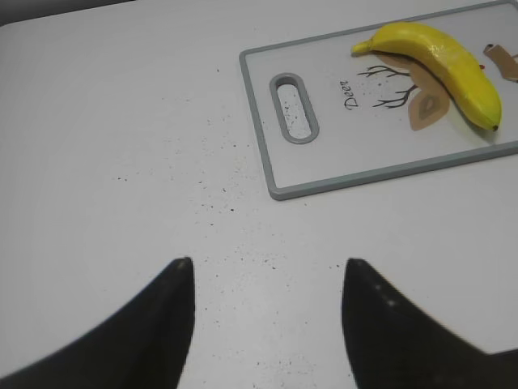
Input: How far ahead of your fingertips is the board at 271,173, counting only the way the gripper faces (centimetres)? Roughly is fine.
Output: 28cm
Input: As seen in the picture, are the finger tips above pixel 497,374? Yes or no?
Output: yes
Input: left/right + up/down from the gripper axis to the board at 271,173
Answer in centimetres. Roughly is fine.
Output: right by 1cm / down by 6cm
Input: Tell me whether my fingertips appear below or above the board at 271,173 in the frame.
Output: below
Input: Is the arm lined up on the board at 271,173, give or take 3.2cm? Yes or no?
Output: no
